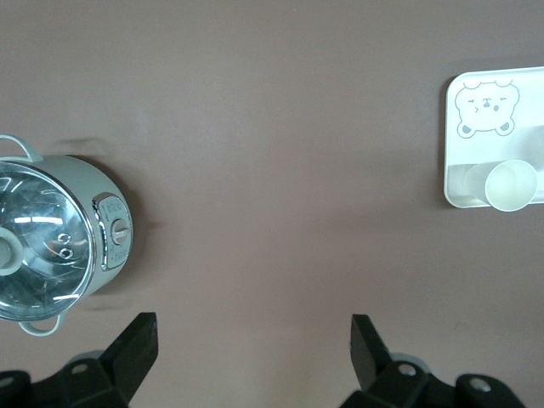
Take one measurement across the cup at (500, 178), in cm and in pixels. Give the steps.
True span: about 7.5 cm
Endpoints: (498, 161), (504, 211)
Span in the image = sqrt((504 - 498)^2 + (211 - 161)^2) = 50 px
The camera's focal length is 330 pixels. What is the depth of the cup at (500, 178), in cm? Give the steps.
Distance from the camera = focal length * true span / span in the image = 330 * 7.5 / 50 = 49.5 cm
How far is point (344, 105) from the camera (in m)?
0.548
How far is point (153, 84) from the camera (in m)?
0.553
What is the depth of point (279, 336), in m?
0.629
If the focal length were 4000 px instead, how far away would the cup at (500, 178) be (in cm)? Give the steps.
Distance from the camera = focal length * true span / span in the image = 4000 * 7.5 / 50 = 600.0 cm
